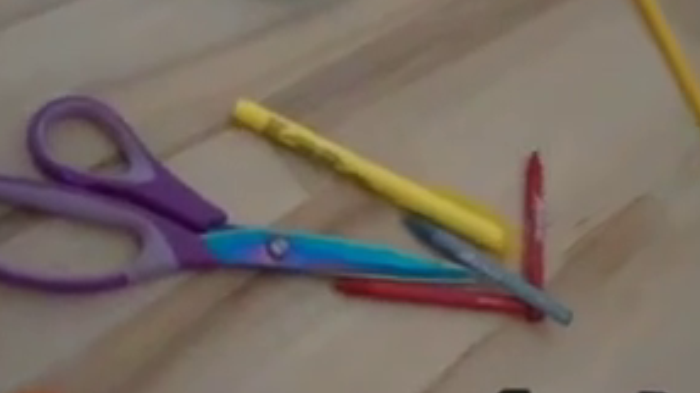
[request] Guess how far pixel (25,47) is from the lens. (in centimeters)
[reply] 33.2 centimetres
[request] Which is the more distant of pixel (86,181) and pixel (698,274)?
[reply] pixel (698,274)
[request] For this image, is pixel (3,357) less than 60 centimetres away from the camera?
[reply] yes
[request] Could you estimate how far pixel (150,223) is from the camera (centimeters)?
[reply] 31.2 centimetres
